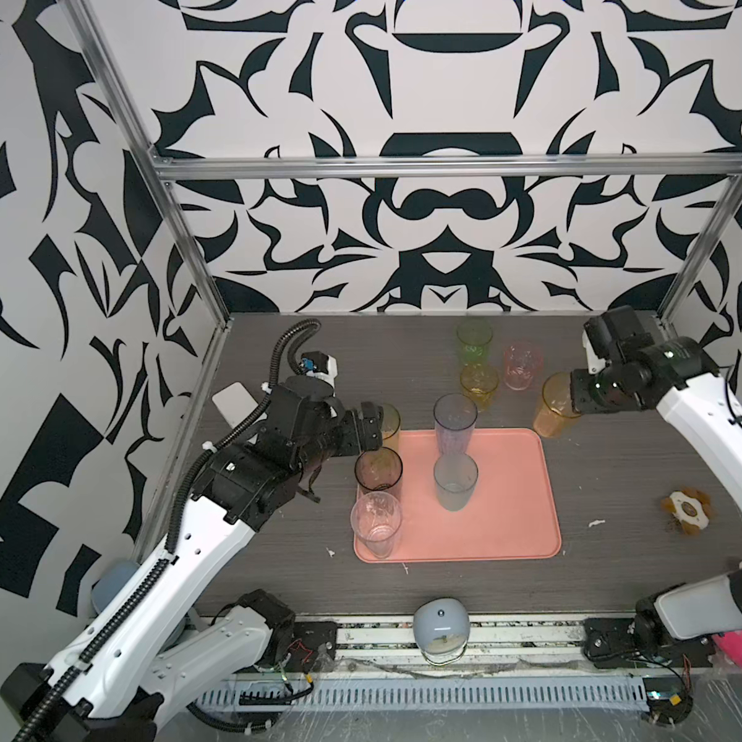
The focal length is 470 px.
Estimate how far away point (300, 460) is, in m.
0.538
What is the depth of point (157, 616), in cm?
41.2
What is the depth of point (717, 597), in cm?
53.9
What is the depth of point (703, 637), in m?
0.757
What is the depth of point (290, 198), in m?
1.026
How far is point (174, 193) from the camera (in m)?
1.014
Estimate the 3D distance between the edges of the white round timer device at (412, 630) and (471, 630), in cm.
8.9
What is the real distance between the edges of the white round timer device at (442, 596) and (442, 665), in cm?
12.1
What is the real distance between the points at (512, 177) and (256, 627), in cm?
94.3
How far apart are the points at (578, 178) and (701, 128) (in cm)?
24.0
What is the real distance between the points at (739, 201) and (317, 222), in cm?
92.6
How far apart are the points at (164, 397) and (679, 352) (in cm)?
100.0
